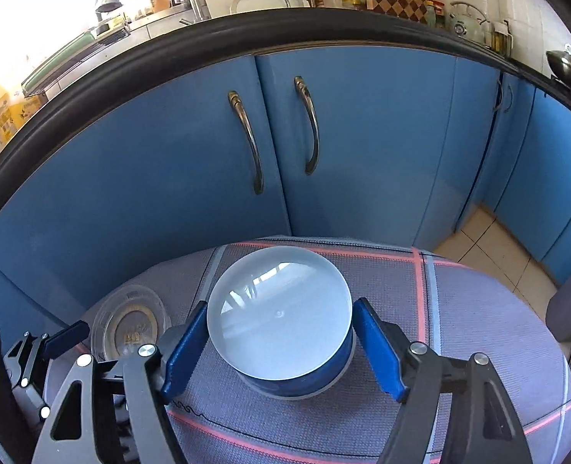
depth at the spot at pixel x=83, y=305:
21.0 cm.
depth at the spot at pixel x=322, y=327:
9.6 cm.
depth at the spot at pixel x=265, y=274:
11.9 cm.
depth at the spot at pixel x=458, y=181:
54.4 cm.
